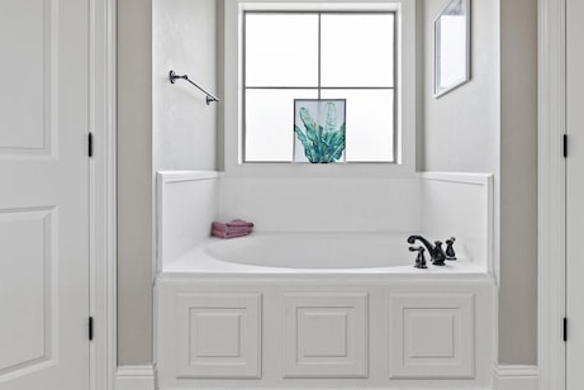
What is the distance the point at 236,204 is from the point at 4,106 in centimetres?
166

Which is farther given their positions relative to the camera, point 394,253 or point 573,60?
point 394,253

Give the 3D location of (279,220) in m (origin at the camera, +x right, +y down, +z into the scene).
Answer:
(-0.08, 0.17, 3.15)

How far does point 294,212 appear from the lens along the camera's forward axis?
3143mm

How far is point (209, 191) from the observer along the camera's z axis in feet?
9.61

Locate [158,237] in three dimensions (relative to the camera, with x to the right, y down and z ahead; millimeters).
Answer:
(-564, 178, 2052)

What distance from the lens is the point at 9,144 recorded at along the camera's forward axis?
167 centimetres

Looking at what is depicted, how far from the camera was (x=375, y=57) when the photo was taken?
3.27 metres

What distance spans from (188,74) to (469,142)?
1478mm

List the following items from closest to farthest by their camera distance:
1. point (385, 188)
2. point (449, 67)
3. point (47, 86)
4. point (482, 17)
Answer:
point (47, 86) < point (482, 17) < point (449, 67) < point (385, 188)

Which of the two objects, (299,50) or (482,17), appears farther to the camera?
(299,50)

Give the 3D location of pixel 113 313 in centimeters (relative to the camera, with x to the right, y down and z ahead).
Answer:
(-72, 48, 198)

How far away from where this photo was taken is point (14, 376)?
1735 millimetres

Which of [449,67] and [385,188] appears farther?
[385,188]

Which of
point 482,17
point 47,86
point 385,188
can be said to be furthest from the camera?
point 385,188

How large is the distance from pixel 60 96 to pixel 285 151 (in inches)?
69.1

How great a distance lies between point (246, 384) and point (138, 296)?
58cm

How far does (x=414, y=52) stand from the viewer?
3083 millimetres

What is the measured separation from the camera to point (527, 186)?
192 centimetres

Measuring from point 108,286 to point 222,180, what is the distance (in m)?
1.30

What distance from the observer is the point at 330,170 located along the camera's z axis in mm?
3149

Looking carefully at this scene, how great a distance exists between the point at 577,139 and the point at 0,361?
88.7 inches

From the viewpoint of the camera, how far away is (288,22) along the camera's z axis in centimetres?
329
